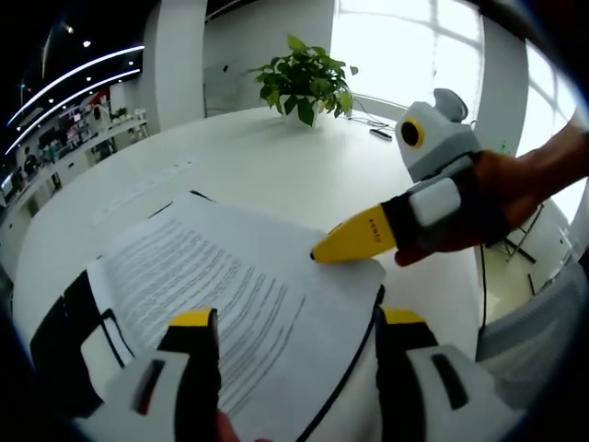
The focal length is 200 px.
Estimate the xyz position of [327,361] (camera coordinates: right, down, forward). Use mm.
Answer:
(22, 102, 113)

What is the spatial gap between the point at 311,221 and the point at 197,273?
154 millimetres

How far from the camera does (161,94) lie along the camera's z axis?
158.8cm

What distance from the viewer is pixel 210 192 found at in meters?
0.293

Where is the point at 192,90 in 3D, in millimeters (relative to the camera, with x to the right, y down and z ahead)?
(-1445, -1807, 1953)

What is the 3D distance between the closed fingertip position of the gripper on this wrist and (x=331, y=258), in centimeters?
4.0

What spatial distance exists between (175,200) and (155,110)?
2.554 metres

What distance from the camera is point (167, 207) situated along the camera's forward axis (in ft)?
0.819

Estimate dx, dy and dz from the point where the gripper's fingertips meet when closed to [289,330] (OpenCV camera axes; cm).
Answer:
(-0.9, 2.6, 1.8)

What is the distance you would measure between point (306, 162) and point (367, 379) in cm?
39.0

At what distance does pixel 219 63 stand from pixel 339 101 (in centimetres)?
299.0

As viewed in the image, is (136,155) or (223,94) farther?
(223,94)

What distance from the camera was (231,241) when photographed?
0.206 metres

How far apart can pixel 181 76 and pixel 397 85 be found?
8.675ft

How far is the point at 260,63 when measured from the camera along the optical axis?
200.7 centimetres

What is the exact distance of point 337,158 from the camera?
17.17 inches

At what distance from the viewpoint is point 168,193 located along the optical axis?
289mm

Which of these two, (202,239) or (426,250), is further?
(202,239)

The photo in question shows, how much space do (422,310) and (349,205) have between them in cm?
18.4

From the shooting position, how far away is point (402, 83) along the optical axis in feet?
4.815

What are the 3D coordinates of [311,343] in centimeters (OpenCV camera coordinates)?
(1.1, 9.2, 12.4)

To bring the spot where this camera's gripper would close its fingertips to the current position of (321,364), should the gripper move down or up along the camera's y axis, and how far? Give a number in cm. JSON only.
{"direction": "down", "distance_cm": 4.5}

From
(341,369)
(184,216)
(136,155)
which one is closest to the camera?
(341,369)

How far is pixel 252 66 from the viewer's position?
2070mm

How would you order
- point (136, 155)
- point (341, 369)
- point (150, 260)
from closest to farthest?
point (341, 369), point (150, 260), point (136, 155)

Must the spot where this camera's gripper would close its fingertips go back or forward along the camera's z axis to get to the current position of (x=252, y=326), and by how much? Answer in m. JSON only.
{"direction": "forward", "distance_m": 0.019}

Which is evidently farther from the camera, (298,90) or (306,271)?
(298,90)
